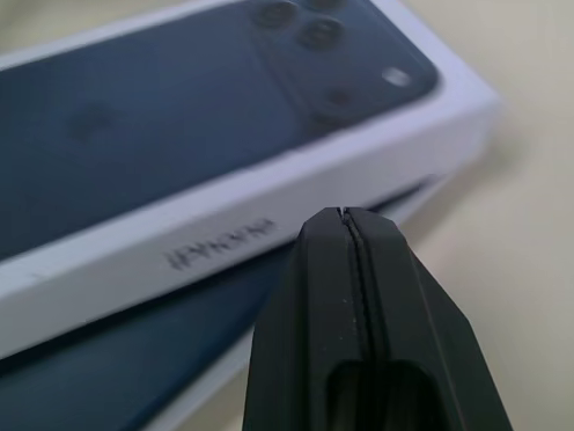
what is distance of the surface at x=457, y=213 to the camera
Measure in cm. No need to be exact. Around 14 centimetres.
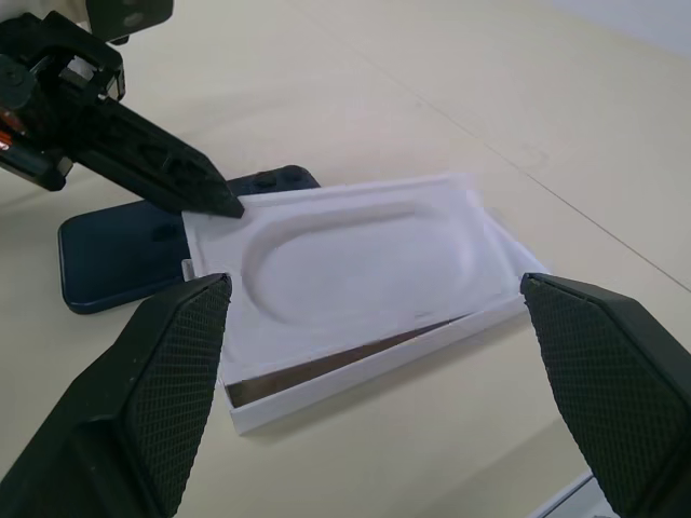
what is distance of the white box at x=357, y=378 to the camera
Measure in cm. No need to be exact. Around 18 centimetres.
